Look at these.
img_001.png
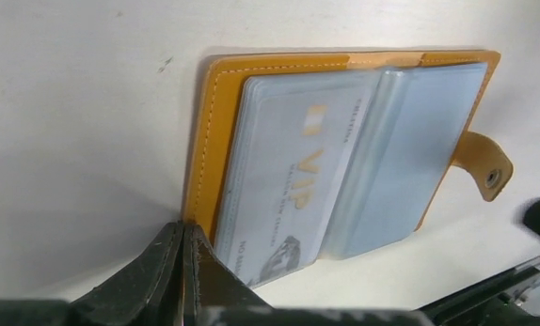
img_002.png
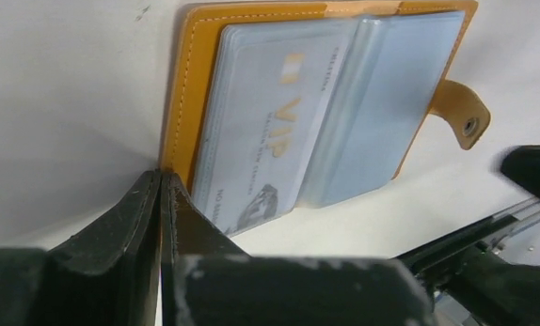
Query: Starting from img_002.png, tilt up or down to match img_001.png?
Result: Up
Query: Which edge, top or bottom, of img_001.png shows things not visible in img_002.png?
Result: Top
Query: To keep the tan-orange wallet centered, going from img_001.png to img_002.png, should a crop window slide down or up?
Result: Up
